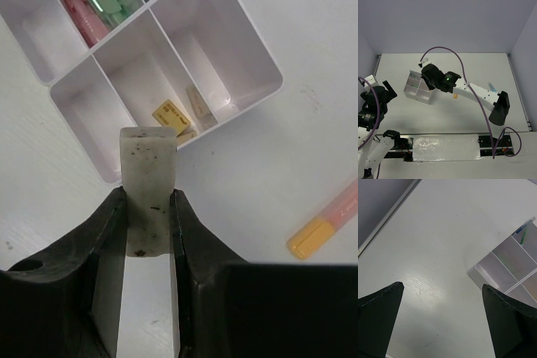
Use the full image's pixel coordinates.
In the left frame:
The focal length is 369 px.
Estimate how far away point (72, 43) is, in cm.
36.0
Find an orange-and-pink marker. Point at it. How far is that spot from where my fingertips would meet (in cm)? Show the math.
Where the fingertips would meet: pixel (148, 198), depth ≈ 14.9 cm
Orange-and-pink marker: pixel (338, 212), depth ≈ 36.6 cm
Ahead = object depth − fingertip depth = 36.6 − 14.9 = 21.7 cm
Right of the fingertips ≈ 18.1 cm
Down from the fingertips ≈ 4.2 cm
Total distance = √(ahead² + right² + down²) = √(21.7² + 18.1² + 4.2²) = 28.6 cm
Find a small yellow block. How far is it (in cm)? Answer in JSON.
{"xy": [172, 116], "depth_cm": 35.0}
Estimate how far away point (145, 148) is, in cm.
13.1
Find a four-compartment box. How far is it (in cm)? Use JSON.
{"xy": [260, 71], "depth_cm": 26.0}
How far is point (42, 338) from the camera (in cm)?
5.0
